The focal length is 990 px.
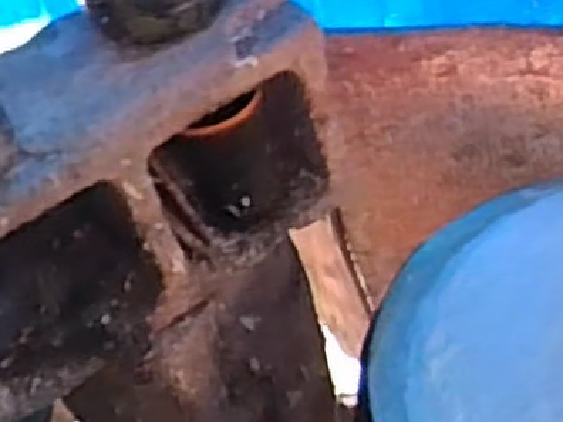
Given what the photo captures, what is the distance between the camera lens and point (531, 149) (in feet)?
3.415

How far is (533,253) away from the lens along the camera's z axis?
0.774 meters

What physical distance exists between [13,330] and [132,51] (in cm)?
23.5

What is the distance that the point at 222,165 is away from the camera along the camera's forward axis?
879mm

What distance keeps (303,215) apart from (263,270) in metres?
0.082

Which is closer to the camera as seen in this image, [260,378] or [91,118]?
[91,118]

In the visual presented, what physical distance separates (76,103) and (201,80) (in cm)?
9.3

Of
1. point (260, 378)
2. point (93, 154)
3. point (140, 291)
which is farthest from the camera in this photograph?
point (260, 378)

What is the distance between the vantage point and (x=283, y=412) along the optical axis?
104.3 cm

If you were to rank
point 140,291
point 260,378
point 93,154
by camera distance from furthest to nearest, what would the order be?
point 260,378, point 140,291, point 93,154

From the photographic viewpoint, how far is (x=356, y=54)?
101.9 centimetres

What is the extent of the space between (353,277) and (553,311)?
62.2 cm

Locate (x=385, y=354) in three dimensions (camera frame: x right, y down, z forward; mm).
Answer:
(78, 108, 738)

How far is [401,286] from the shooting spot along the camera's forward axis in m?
0.783

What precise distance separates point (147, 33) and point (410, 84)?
0.335 metres

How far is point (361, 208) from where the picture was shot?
120.3 cm

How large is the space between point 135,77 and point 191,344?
0.234 m

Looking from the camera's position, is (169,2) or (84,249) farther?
(84,249)

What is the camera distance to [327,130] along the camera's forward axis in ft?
2.843

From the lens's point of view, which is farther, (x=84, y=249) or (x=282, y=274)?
(x=282, y=274)

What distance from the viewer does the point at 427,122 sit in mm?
1067

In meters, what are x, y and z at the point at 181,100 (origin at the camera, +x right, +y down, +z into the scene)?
(-0.073, -0.082, 0.767)

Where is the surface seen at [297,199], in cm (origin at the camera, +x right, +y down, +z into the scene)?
(1.6, -1.0, 91.4)
